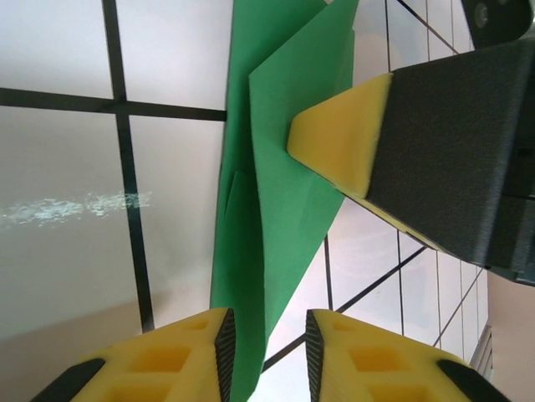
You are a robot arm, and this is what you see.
Q1. what's the forward distance to the green sheet at pixel (277, 208) from the fingertips along the tool axis
(A) 4 centimetres
(B) 2 centimetres
A1. A

